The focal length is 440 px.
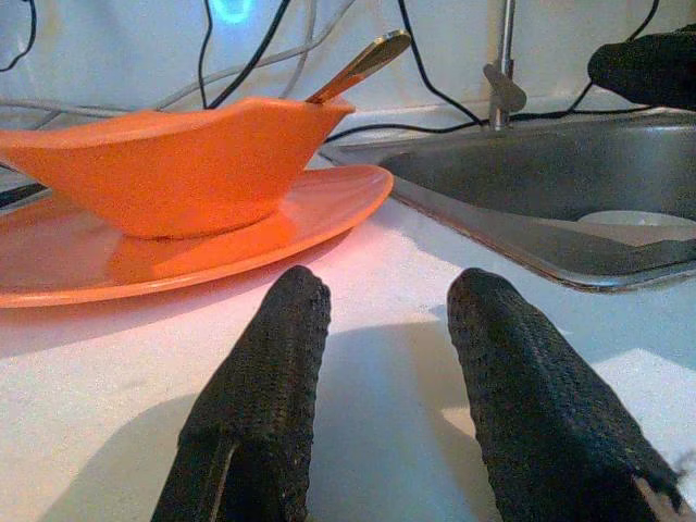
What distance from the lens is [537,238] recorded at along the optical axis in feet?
0.673

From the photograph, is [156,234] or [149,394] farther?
[156,234]

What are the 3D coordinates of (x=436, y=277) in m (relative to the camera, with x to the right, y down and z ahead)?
(0.035, 0.006, 0.182)

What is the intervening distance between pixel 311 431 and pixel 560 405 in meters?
0.042

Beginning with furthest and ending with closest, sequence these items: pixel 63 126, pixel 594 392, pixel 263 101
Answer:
pixel 63 126
pixel 263 101
pixel 594 392

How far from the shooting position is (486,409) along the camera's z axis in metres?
0.075

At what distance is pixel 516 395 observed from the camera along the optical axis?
2.55 inches

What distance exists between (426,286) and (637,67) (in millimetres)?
120

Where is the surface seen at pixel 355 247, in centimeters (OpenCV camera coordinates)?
(0.2, -0.8, 22.3)

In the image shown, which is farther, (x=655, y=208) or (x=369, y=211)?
(x=655, y=208)

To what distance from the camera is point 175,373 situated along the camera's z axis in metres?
0.131

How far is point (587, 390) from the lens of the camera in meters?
0.061

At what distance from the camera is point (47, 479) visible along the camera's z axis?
0.099 metres

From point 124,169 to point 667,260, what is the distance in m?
0.217

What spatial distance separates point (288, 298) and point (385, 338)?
61 millimetres

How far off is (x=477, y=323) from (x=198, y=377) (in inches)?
3.37

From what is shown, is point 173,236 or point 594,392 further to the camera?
point 173,236

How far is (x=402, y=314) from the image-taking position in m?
0.155

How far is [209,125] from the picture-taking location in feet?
0.546

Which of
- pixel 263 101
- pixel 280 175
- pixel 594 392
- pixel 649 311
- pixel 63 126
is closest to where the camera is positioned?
pixel 594 392

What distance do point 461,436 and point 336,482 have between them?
30 millimetres

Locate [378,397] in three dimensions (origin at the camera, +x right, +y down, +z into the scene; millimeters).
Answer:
(7, 35, 115)

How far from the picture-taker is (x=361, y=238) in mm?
234
